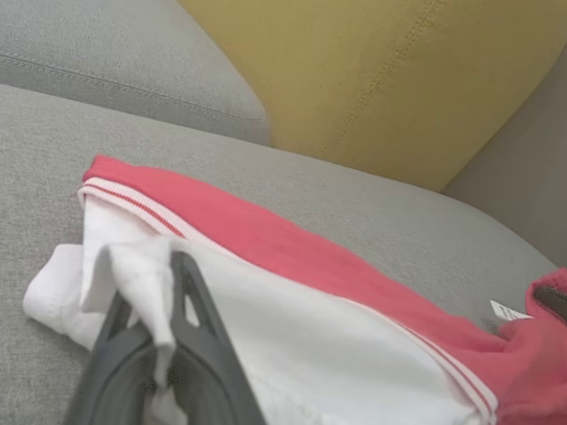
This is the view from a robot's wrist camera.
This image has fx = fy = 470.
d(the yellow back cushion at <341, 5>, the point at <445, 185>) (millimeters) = 355
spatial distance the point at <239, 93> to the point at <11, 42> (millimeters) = 311
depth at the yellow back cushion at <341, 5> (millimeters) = 679
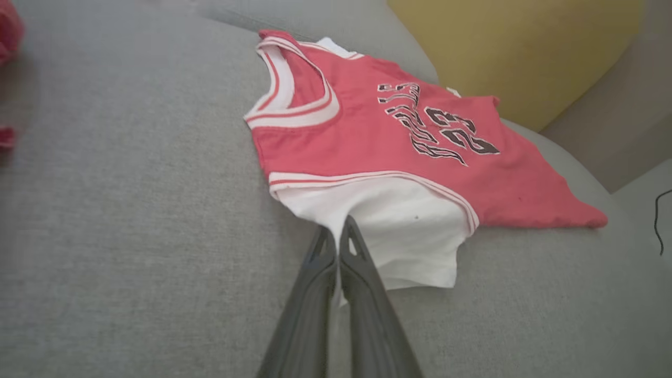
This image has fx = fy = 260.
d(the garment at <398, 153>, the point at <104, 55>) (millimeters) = 252
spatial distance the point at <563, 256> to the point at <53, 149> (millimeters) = 419
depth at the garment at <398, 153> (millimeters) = 231
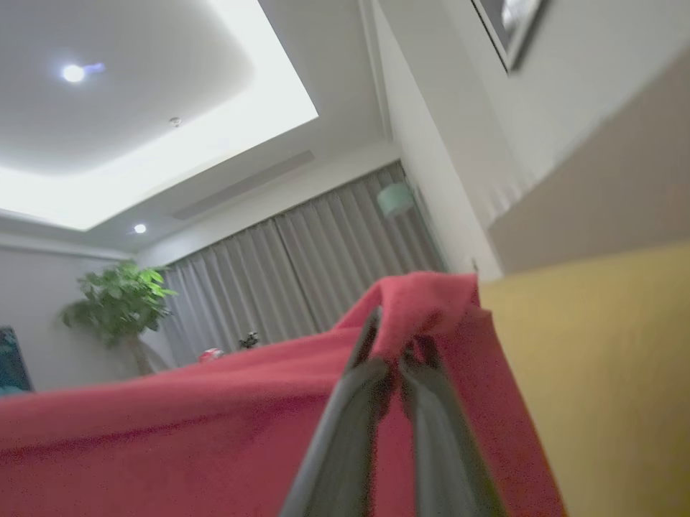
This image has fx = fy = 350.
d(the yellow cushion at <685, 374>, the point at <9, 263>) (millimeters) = 3701
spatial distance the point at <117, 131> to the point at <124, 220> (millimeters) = 1232
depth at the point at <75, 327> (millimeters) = 3020
